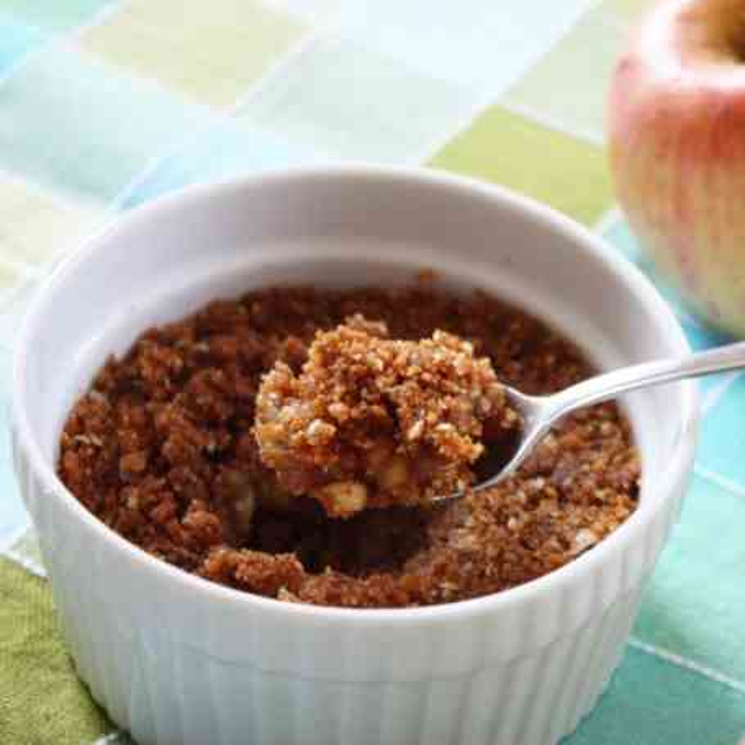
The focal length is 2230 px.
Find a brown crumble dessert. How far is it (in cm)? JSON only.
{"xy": [285, 541], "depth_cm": 31.2}
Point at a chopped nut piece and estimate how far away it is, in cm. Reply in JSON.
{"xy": [341, 498], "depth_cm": 30.0}
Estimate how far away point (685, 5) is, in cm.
37.3
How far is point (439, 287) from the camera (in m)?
0.337
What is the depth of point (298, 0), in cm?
43.2
